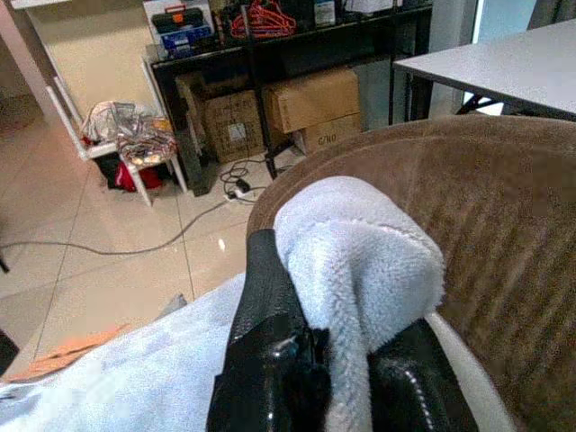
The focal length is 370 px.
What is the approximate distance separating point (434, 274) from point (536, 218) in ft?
1.512

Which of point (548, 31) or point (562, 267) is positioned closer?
point (562, 267)

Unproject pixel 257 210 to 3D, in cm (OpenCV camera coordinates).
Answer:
(-5.3, -0.6, 65.0)

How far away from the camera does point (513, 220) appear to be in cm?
45.5

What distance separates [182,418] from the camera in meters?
0.091

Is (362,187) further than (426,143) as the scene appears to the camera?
No

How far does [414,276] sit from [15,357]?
1521 mm

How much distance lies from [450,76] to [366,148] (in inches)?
11.56

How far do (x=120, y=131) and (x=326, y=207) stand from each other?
183.7 cm

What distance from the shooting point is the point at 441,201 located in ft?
1.746

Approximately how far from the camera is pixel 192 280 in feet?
4.562

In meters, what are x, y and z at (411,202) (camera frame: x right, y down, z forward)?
(0.192, -0.017, 0.565)

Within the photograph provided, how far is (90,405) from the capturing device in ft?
0.359

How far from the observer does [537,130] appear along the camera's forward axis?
19.10 inches

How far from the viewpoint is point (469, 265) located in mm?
496

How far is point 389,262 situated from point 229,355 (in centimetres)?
3.2

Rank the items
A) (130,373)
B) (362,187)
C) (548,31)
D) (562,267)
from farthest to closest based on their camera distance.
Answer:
(548,31) → (562,267) → (130,373) → (362,187)

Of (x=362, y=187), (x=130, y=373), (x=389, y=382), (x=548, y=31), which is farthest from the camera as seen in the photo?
(x=548, y=31)

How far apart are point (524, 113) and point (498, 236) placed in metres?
0.258

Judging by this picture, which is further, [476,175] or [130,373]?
[476,175]

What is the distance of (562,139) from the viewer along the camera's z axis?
45.6cm

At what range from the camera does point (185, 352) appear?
0.341ft

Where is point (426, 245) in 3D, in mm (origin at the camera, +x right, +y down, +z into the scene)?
(24, 6, 64)
